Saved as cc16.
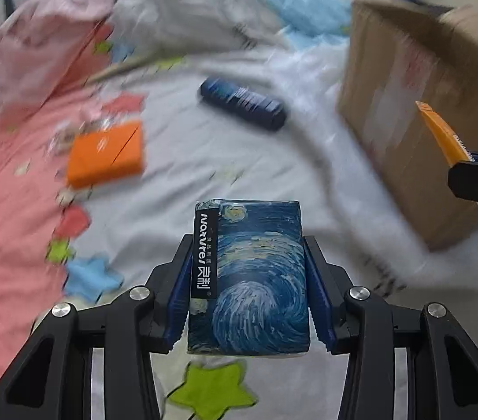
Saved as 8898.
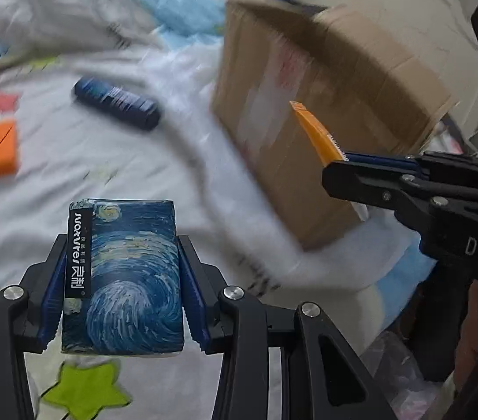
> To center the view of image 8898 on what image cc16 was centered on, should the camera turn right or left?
left
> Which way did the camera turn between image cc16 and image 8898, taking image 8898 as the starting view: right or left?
left
